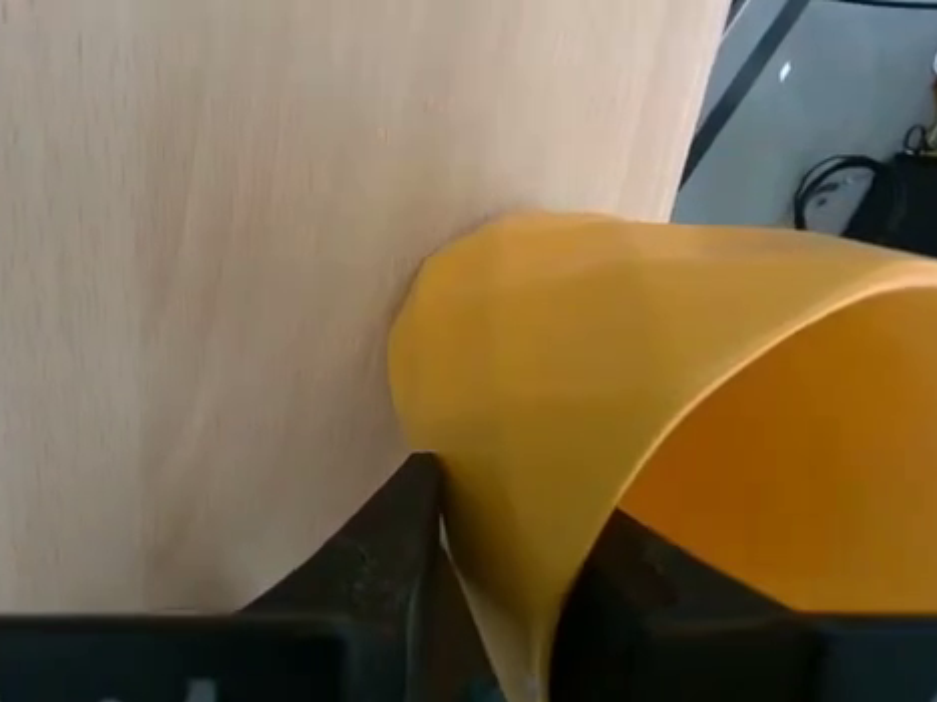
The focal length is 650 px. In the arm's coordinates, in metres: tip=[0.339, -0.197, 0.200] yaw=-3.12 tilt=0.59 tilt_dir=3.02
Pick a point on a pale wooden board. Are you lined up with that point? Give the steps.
Pale wooden board: pixel (183, 261)
Spot straight below the gripper: (326, 355)
Gap right in the image ≈ -0.029 m
Gap up in the image ≈ 0.027 m
Image right, in the arm's axes = (cos(yaw), sin(yaw)) = (cos(-3.12), sin(-3.12)) = (-1.000, -0.022)
Image up, in the arm's axes = (-sin(yaw), cos(yaw)) = (0.022, -1.000)
Move = gap right × image right + gap up × image up = -0.029 × (-1.000, -0.022) + 0.027 × (0.022, -1.000) = (0.030, -0.026) m
Target = tip + move = (0.339, -0.197) + (0.030, -0.026) = (0.369, -0.223) m
Length of the move = √(0.030² + (-0.026)²) = 0.040 m
Lined up (within 0.02 m)? 0.040 ≥ 0.02, so no
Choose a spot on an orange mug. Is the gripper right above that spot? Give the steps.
Orange mug: pixel (725, 420)
Spot straight below the gripper: (326, 355)
Gap right in the image ≈ 0.064 m
Gap up in the image ≈ -0.007 m
Image right, in the arm's axes = (cos(yaw), sin(yaw)) = (cos(-3.12), sin(-3.12)) = (-1.000, -0.022)
Image up, in the arm's axes = (-sin(yaw), cos(yaw)) = (0.022, -1.000)
Move = gap right × image right + gap up × image up = 0.064 × (-1.000, -0.022) + (-0.007) × (0.022, -1.000) = (-0.064, 0.006) m
Target = tip + move = (0.339, -0.197) + (-0.064, 0.006) = (0.275, -0.191) m
Length of the move = √((-0.064)² + 0.006²) = 0.064 m
Lined up (within 0.02 m)? 0.064 ≥ 0.02, so no
